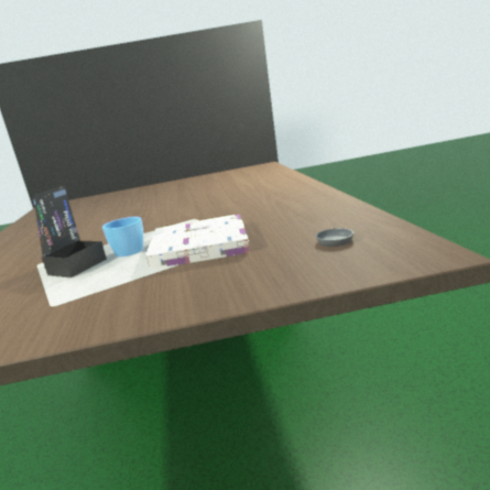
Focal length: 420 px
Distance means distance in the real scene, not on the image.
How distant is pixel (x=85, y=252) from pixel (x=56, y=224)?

About 9.4 cm

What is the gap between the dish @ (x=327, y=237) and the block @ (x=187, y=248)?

About 11.4 cm

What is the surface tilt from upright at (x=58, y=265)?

About 0°

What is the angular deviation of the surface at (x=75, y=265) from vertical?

About 0°

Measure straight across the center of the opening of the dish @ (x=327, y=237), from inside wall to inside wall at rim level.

About 5.8 cm

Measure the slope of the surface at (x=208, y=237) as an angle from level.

About 1°

